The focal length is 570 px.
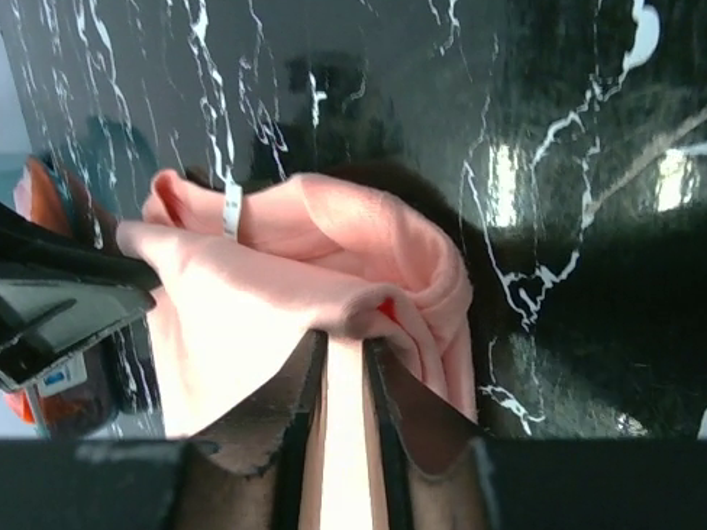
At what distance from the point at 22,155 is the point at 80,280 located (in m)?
0.471

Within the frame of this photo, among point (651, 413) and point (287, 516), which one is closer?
point (287, 516)

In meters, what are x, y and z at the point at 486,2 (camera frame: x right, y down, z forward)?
(0.028, -0.055, 0.118)

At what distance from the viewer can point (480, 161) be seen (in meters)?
0.132

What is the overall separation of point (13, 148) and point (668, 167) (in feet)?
2.415

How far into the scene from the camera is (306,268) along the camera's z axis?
175 mm

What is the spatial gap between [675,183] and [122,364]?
1.839ft

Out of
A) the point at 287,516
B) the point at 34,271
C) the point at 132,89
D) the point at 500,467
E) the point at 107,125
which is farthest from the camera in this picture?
the point at 107,125

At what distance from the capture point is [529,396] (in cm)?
14.0

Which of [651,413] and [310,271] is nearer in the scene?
[651,413]

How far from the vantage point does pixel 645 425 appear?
0.381ft

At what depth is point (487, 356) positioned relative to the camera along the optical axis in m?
0.148

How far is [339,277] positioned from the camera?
0.158 m

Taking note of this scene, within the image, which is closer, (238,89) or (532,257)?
(532,257)

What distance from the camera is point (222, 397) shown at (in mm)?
251

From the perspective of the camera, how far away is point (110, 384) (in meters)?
0.625

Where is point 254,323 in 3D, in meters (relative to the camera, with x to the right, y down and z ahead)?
(-0.032, 0.019, 0.186)

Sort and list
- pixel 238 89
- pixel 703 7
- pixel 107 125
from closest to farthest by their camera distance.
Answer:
pixel 703 7
pixel 238 89
pixel 107 125

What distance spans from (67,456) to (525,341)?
0.386ft

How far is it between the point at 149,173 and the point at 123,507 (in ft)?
1.049

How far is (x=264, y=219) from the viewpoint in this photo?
217 millimetres

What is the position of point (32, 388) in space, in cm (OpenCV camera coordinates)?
(-30.9, 11.9, 54.1)

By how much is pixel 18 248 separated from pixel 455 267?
0.796ft
